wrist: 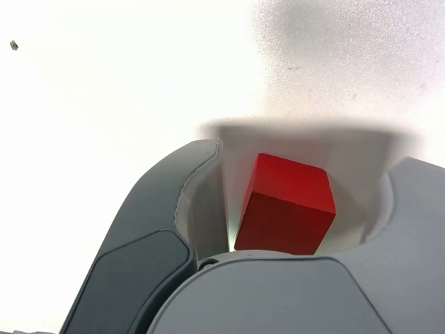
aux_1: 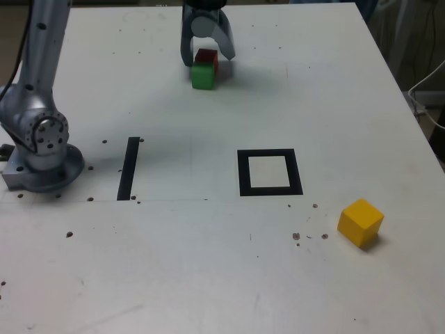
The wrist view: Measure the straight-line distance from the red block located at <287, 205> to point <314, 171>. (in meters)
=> 0.041
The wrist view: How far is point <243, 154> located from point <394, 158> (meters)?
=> 0.081
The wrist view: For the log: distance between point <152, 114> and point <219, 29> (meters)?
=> 0.060
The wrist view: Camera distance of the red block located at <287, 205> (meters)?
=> 0.120
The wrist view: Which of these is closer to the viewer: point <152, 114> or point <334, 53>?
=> point <334, 53>
